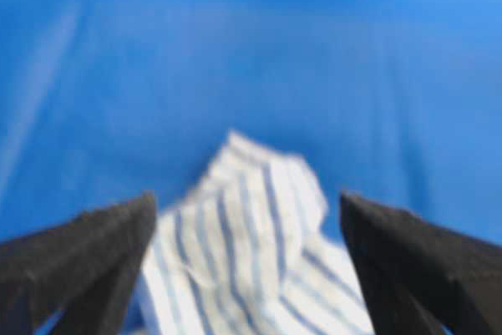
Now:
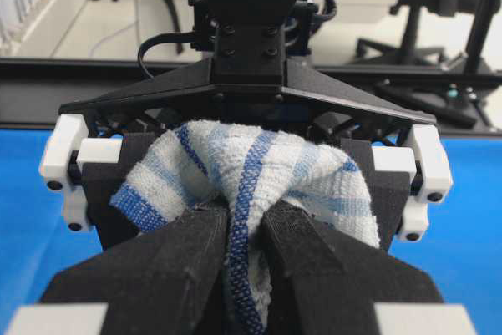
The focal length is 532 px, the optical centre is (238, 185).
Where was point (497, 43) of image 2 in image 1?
out of view
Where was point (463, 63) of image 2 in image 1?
out of view
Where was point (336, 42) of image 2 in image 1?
out of view
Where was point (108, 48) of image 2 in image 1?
out of view
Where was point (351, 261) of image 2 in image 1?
on the gripper
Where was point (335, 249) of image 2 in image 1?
on the gripper
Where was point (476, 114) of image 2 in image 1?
out of view
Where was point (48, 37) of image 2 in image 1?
out of view
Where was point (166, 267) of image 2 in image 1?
on the gripper
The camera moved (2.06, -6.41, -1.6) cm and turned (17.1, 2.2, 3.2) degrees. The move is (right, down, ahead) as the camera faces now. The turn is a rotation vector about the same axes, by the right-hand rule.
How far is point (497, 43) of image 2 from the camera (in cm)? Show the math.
Match in image 1: out of view, so can't triangulate
Depth ≈ 240.7 cm
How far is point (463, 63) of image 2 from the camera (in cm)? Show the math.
Match in image 1: out of view, so can't triangulate
Depth ≈ 77.3 cm
